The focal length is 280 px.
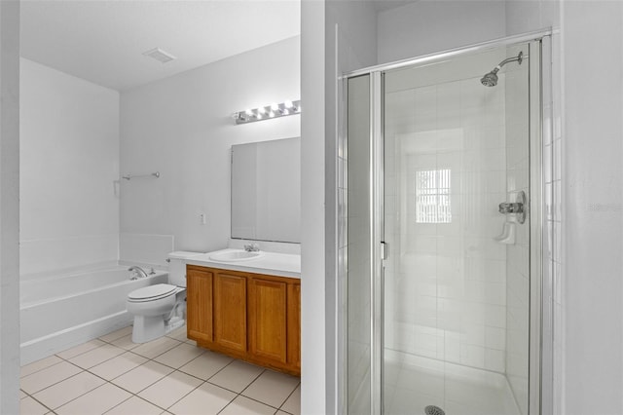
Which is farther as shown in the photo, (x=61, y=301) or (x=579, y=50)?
(x=61, y=301)

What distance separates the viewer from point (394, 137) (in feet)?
4.79

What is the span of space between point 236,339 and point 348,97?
1866 mm

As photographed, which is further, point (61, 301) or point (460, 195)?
point (61, 301)

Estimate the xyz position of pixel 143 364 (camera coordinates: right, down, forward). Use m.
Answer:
(-1.31, 1.22, 2.20)

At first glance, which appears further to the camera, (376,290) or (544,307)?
(376,290)

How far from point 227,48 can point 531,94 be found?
2592mm

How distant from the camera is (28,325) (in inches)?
89.2

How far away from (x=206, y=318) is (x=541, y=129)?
2.43m

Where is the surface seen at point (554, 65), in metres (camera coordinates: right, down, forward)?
(0.91, -0.53, 1.06)

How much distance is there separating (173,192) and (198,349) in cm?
176

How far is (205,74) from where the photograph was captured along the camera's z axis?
10.1ft

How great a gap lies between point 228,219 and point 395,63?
217 cm

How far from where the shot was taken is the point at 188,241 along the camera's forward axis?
3.19 meters

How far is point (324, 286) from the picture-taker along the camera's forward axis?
134 centimetres

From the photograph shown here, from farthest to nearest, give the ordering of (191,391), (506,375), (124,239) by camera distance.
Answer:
1. (124,239)
2. (191,391)
3. (506,375)

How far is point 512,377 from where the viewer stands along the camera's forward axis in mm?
1294

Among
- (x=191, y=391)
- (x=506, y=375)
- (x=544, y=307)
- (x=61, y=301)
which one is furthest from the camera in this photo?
(x=61, y=301)

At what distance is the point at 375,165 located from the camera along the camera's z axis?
147 centimetres

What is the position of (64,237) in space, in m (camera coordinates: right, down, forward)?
(-2.85, 0.34, 3.25)

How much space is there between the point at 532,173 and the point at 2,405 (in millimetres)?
1646

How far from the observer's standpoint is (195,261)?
2.32 metres

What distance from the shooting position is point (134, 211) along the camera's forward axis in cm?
364
